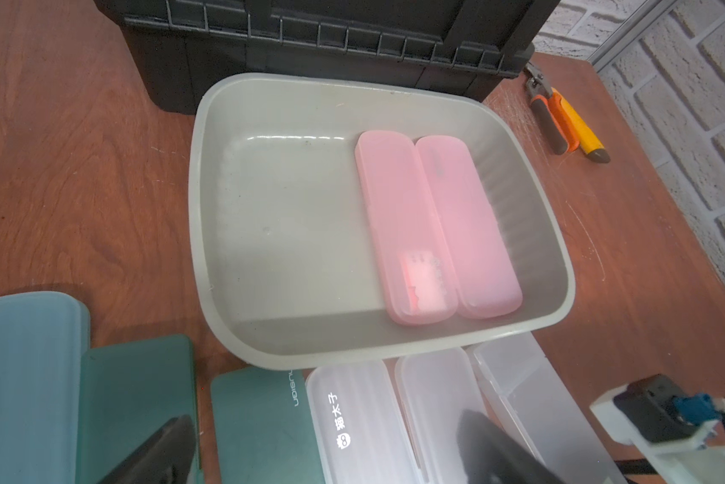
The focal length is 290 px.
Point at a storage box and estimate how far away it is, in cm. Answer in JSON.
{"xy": [285, 269], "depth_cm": 27.2}
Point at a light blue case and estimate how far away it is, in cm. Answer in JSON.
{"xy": [5, 420], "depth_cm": 18.1}
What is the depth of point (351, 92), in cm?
30.1
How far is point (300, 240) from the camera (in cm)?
28.6
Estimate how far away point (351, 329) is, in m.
0.26
